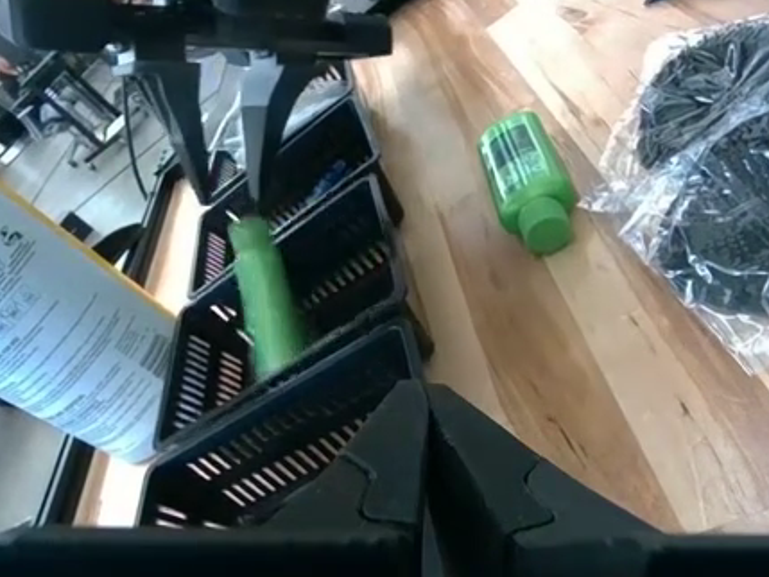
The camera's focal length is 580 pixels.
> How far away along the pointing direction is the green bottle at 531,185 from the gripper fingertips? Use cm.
19.3
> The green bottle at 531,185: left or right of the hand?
right
